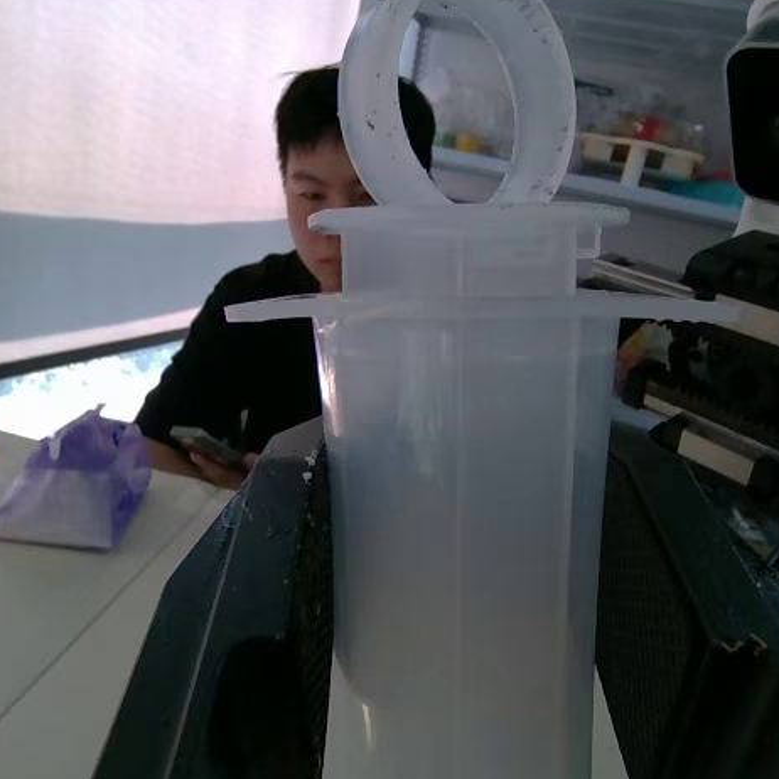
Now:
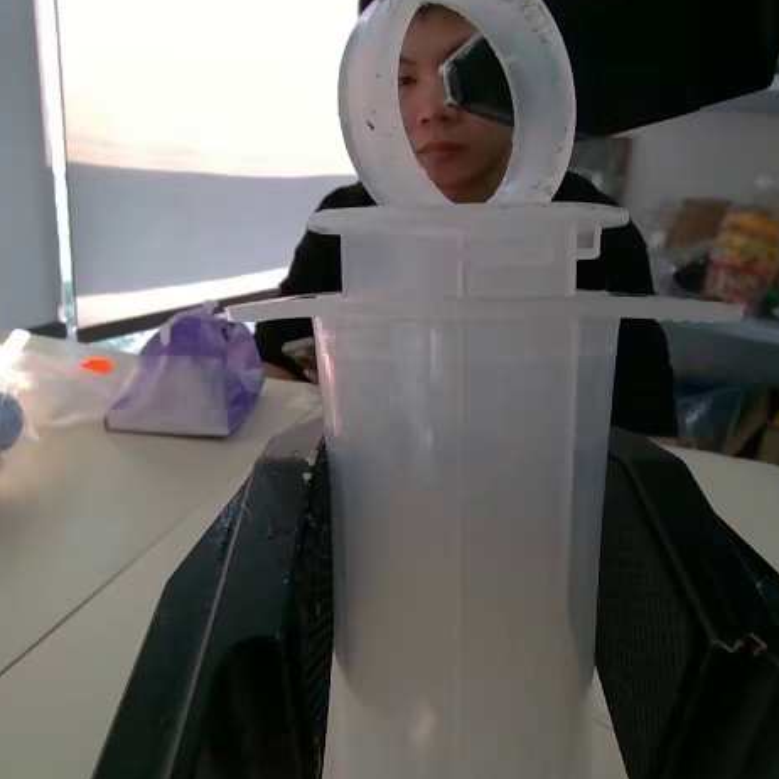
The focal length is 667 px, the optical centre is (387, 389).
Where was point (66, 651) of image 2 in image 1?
out of view
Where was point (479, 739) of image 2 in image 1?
moved
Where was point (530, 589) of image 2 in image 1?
moved
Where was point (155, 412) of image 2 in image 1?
[38, 522]
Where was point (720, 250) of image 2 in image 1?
hidden
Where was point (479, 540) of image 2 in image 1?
moved
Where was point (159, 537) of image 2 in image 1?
[37, 675]
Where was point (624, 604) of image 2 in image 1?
on the gripper
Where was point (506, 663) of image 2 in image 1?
moved
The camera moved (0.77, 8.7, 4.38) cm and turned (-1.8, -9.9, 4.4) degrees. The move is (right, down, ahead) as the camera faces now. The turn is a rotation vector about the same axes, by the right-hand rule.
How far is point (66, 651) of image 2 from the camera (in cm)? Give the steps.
Same point in image 1: out of view, so can't triangulate
Depth ≈ 29.7 cm
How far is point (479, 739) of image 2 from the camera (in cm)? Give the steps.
Same point in image 1: it moved, so can't triangulate
Depth ≈ 8.3 cm
